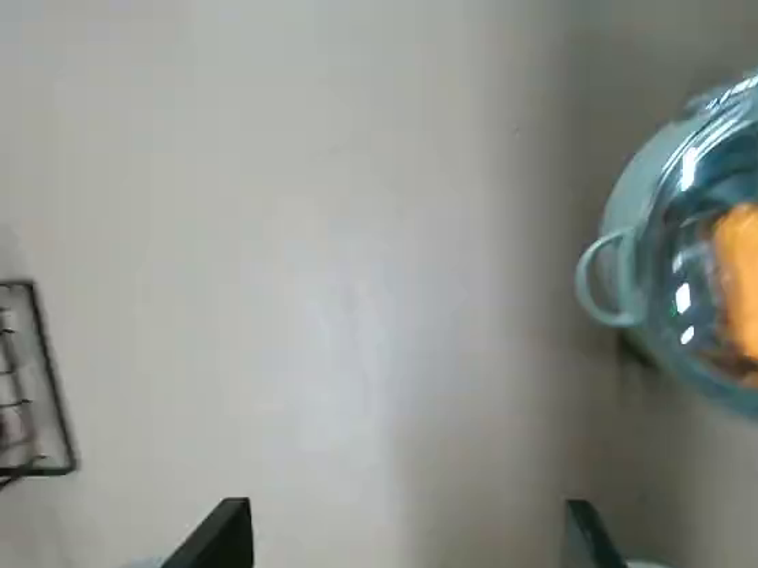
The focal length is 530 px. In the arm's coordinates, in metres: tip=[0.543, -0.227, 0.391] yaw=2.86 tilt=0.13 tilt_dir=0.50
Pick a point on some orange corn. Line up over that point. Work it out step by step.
Orange corn: at (747, 235)
Spot straight below the gripper: (474, 301)
Gap right in the image ≈ 0.203 m
Gap up in the image ≈ 0.070 m
Image right, in the arm's axes = (cos(yaw), sin(yaw)) = (cos(2.86), sin(2.86)) = (-0.961, 0.278)
Image up, in the arm's axes = (-sin(yaw), cos(yaw)) = (-0.278, -0.961)
Move = gap right · image right + gap up · image up = 0.203 · (-0.961, 0.278) + 0.070 · (-0.278, -0.961) = (-0.215, -0.011) m
Goal = tip + move = (0.543, -0.227) + (-0.215, -0.011) = (0.328, -0.238) m
Length of the move = √((-0.215)² + (-0.011)²) = 0.215 m
Lined up before moving (within 0.02 m)? 0.215 ≥ 0.02, so no
